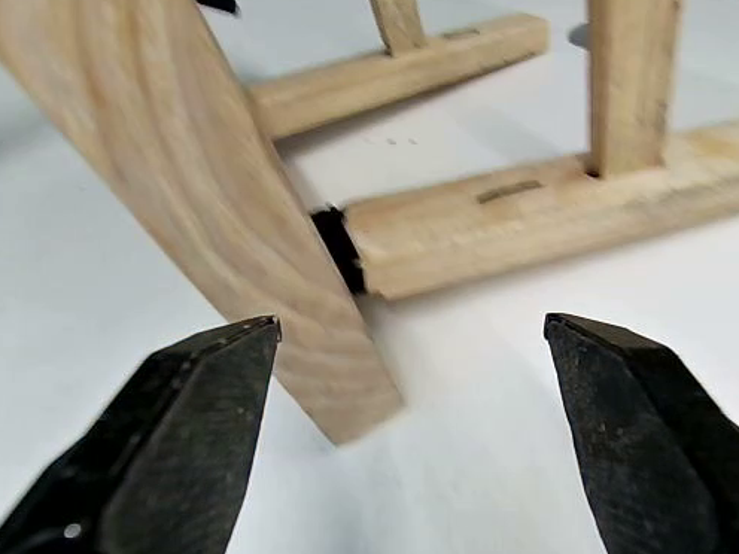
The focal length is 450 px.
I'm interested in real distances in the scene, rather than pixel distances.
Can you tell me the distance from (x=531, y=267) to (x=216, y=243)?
120 millimetres

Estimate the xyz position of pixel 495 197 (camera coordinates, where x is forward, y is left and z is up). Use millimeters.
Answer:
(169, -47, 30)

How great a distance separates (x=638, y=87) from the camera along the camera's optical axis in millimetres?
146

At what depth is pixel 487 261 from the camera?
16.2 centimetres

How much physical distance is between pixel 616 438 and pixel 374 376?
0.260 feet

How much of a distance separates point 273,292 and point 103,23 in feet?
0.201

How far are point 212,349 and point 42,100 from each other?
0.056 metres

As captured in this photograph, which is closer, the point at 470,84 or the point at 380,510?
the point at 380,510

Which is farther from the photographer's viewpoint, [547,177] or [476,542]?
[547,177]

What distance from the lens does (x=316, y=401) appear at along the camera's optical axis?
13.2 centimetres

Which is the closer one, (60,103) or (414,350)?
(60,103)

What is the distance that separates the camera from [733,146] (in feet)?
0.556

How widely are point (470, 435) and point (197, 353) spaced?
9.1 cm

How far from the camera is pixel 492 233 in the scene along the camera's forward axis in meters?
0.158

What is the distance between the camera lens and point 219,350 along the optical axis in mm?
76

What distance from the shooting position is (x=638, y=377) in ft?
0.200

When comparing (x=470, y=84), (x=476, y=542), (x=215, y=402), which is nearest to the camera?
(x=215, y=402)

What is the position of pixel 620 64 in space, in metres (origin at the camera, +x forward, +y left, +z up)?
(0.142, -0.079, 0.067)

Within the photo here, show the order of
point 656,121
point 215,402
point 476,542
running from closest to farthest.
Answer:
point 215,402 < point 476,542 < point 656,121

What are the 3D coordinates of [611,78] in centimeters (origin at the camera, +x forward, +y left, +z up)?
(14.5, -7.7, 6.3)

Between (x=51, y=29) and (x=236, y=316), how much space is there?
0.065m

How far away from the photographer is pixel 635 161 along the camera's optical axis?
162 millimetres

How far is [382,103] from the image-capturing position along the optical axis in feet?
0.972
